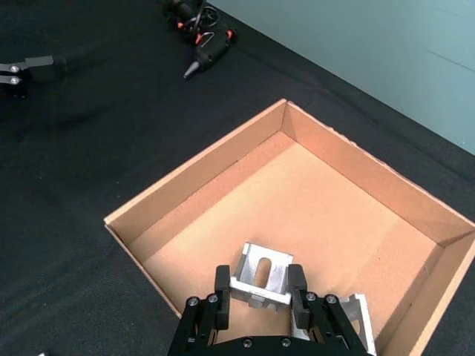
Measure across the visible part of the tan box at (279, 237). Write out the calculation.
True size ≈ 20.4 cm
Opposite edges: (175, 170), (430, 335)
Size in the image = √((430 - 175)² + (335 - 170)²) = 304 px
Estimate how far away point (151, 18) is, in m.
0.451
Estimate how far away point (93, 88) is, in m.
0.349
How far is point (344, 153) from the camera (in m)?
0.276
